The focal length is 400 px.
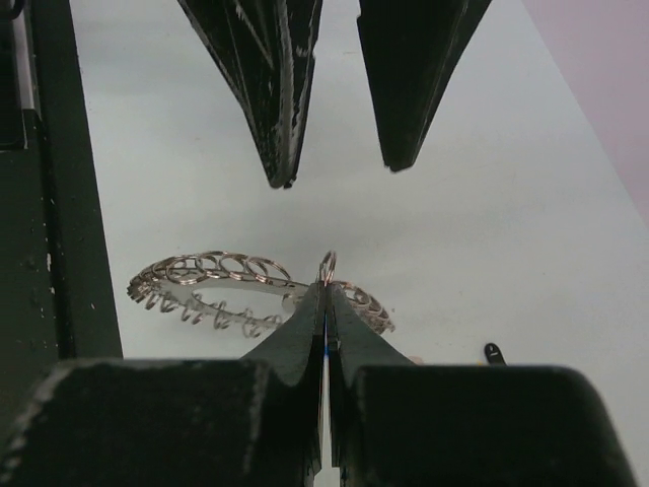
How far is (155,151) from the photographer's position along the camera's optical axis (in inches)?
15.16

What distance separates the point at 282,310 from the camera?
0.369 meters

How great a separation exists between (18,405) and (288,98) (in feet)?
1.021

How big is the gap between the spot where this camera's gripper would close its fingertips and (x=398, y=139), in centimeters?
6.5

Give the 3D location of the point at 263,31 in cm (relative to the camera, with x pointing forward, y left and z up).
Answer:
(11.0, 1.8, 6.0)

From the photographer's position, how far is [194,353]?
33.3cm

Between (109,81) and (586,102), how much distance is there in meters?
0.674

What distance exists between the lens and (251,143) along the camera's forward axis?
0.421 meters

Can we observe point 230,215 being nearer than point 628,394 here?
Yes

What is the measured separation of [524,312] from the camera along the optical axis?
17.81 inches

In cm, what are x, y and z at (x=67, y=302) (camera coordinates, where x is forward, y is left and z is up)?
(31.9, 21.3, -4.6)

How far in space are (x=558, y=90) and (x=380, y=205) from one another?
414 millimetres

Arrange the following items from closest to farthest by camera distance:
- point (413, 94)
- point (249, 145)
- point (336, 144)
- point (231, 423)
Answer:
point (231, 423) → point (413, 94) → point (249, 145) → point (336, 144)

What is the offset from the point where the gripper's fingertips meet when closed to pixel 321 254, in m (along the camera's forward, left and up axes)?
(0.251, 0.006, 0.009)

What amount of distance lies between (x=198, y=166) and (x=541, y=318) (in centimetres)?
41.4

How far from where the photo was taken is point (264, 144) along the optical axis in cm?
12.9

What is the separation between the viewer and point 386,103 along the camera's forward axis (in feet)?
0.512

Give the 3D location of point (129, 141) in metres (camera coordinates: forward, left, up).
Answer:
(0.381, 0.193, 0.101)

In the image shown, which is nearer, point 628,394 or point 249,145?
point 249,145

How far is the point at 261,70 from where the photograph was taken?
11.7 centimetres

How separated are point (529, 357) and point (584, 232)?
212 mm

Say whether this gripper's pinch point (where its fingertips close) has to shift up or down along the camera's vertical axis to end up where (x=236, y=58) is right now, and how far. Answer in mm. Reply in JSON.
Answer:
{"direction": "up", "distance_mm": 77}

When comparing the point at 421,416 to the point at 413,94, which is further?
the point at 413,94

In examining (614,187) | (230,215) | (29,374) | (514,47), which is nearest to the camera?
(29,374)

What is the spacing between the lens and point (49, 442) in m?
0.030

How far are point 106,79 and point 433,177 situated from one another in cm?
37.2

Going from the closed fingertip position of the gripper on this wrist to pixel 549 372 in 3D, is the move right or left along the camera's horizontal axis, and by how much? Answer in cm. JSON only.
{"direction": "right", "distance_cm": 2.0}
